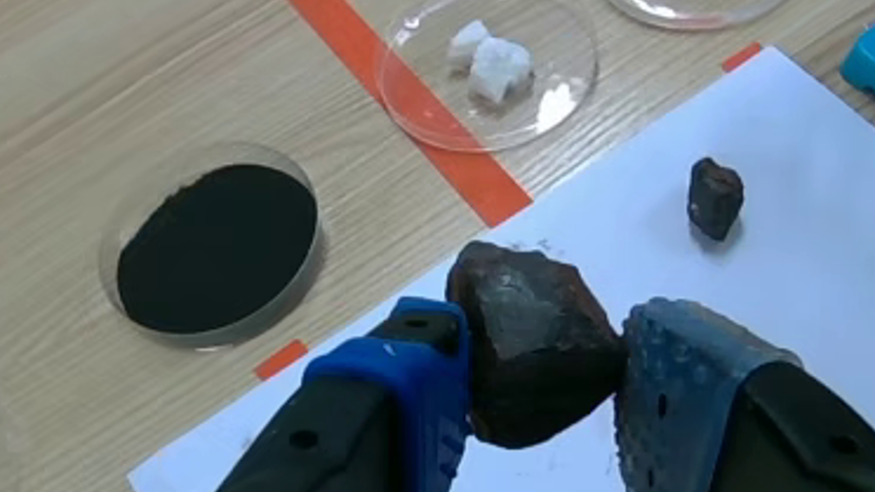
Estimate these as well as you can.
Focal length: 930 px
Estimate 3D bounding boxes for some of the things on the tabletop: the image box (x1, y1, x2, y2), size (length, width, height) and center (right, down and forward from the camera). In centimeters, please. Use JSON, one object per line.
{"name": "white eraser block", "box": [468, 38, 532, 106], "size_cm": [2.4, 2.1, 1.6], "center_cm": [2.6, -6.8, 38.5]}

